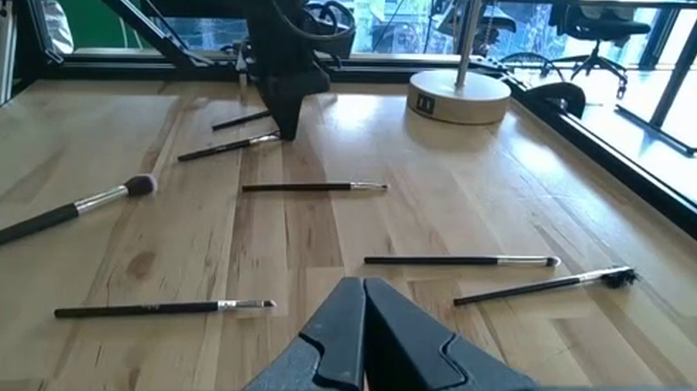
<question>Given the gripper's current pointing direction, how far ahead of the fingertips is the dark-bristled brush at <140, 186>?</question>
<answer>12.1 inches</answer>
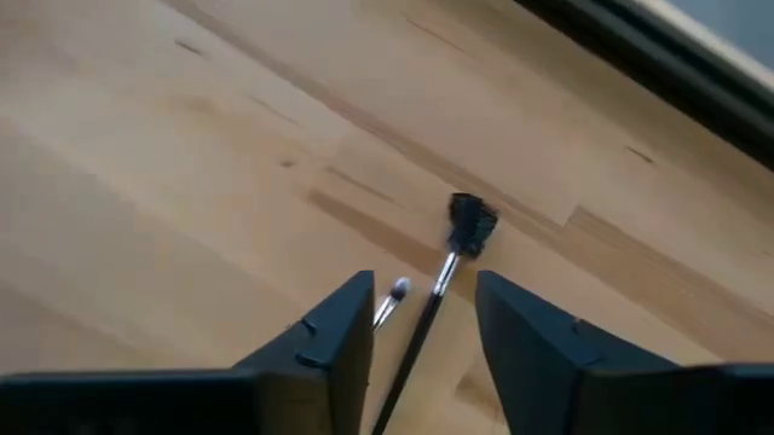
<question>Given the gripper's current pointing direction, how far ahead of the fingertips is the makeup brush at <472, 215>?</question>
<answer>3.2 inches</answer>
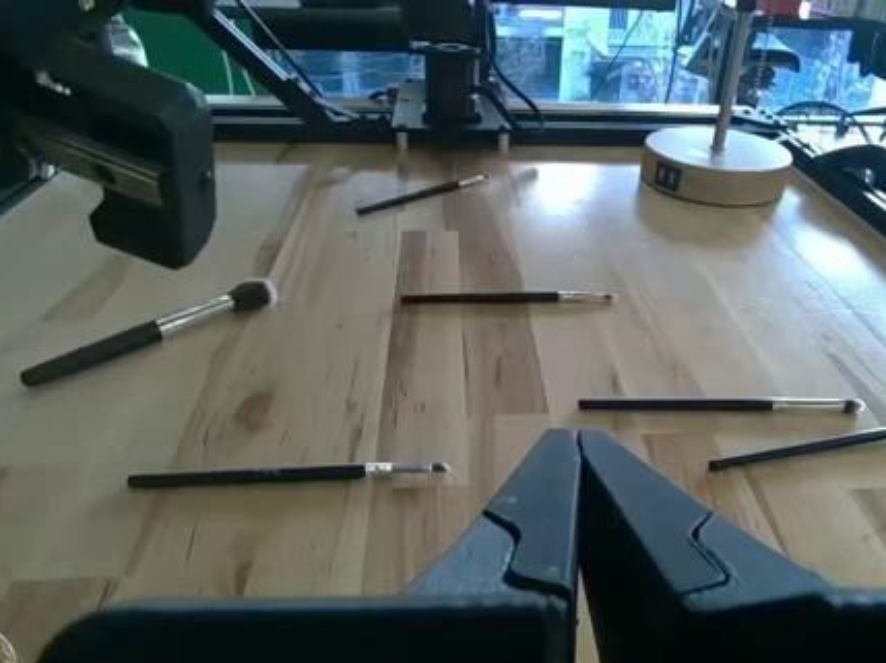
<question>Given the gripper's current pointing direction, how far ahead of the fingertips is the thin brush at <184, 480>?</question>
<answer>6.4 inches</answer>
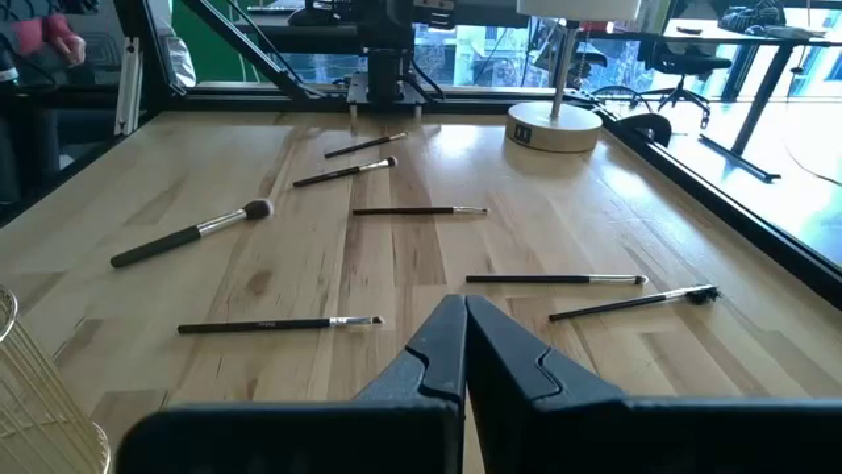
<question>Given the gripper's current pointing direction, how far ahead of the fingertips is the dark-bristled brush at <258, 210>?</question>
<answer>12.1 inches</answer>
